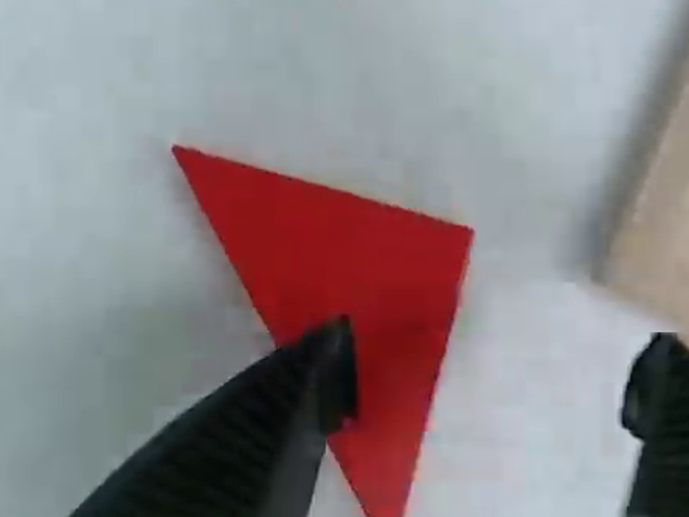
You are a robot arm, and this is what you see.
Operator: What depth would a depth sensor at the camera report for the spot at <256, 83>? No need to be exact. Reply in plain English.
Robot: Somewhere near 156 millimeters.
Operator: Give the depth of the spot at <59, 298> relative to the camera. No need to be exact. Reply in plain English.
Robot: I'd estimate 163 millimeters.
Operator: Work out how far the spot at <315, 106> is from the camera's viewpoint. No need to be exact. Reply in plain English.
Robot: I'd estimate 154 millimeters.
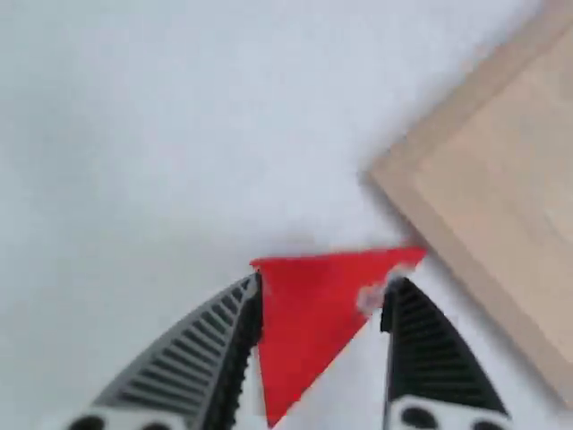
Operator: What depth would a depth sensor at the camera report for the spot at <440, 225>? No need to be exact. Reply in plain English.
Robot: Somewhere near 150 millimeters.
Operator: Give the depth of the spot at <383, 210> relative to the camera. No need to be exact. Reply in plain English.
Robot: I'd estimate 152 millimeters.
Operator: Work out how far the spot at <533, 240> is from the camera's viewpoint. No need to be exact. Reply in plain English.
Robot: I'd estimate 146 millimeters.
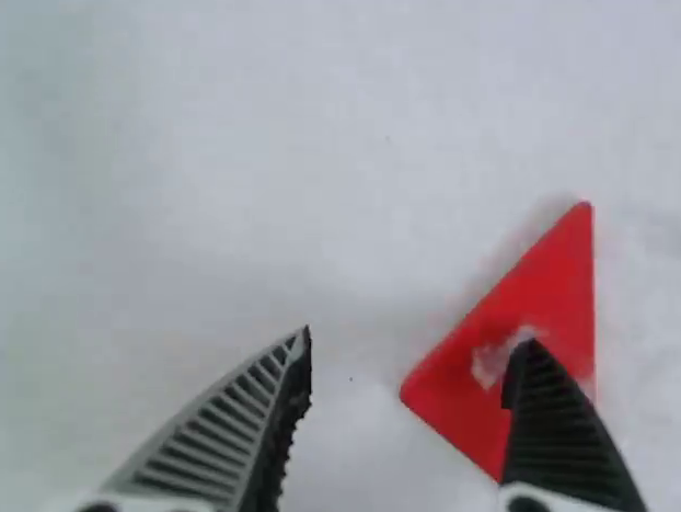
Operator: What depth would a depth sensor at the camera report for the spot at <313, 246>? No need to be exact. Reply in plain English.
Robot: Somewhere near 131 millimeters.
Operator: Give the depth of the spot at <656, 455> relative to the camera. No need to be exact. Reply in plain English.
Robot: I'd estimate 131 millimeters.
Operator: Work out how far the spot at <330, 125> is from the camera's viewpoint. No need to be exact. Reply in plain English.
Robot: I'd estimate 121 millimeters.
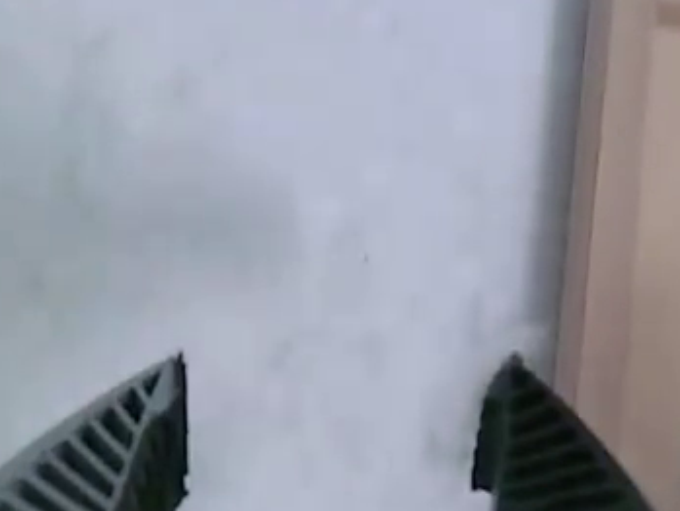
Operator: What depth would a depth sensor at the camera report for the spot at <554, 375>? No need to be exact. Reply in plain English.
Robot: Somewhere near 167 millimeters.
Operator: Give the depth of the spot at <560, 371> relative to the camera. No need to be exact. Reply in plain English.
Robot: I'd estimate 162 millimeters.
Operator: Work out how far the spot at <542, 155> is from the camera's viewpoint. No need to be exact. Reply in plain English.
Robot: I'd estimate 167 millimeters.
